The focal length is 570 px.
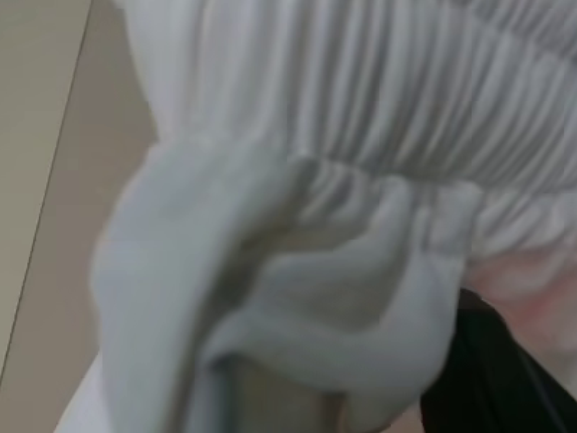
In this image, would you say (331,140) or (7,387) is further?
(7,387)

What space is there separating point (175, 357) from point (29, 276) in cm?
25.5

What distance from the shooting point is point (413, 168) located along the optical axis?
73mm

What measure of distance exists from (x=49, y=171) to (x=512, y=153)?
311mm

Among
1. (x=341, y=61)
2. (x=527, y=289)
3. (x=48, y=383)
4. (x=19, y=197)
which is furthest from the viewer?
(x=19, y=197)

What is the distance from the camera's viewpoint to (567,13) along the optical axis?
0.081m

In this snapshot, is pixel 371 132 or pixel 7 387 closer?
pixel 371 132

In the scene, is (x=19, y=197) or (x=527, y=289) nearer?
(x=527, y=289)

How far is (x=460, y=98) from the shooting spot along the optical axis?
0.243ft

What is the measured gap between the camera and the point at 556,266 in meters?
0.098

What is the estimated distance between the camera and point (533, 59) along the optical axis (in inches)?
3.15

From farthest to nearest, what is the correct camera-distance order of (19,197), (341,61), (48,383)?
(19,197), (48,383), (341,61)

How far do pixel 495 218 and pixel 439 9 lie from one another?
3.1 cm

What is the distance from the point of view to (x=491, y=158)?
80 mm

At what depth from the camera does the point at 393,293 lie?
0.227ft

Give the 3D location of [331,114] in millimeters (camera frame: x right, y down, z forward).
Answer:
(5, -12, 67)

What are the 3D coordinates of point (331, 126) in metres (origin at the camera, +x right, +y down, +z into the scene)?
(0.005, -0.010, 0.067)

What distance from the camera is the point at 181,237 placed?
0.067m

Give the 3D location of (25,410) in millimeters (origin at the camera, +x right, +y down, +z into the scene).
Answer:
(-116, 85, 240)

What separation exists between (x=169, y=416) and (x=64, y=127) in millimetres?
328

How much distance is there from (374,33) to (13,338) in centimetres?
26.0

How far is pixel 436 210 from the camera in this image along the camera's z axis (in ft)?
0.248
